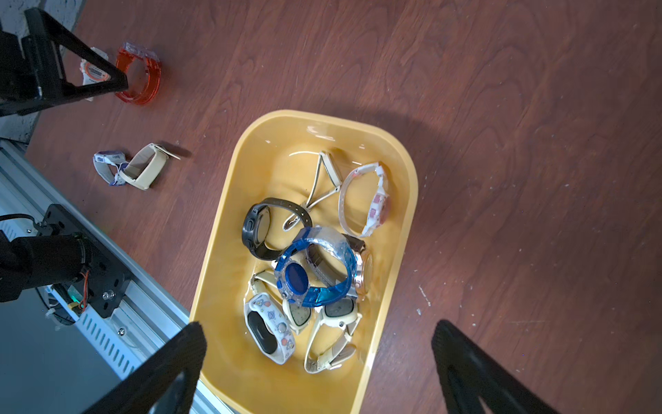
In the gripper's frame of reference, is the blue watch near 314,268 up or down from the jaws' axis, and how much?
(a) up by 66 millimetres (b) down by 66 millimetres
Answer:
(b) down by 66 millimetres
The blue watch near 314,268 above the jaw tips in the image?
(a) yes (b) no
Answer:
(a) yes
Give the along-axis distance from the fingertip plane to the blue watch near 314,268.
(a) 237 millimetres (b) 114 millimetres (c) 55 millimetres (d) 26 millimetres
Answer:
(b) 114 millimetres
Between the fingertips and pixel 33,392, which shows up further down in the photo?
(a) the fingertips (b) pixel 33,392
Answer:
(b) pixel 33,392
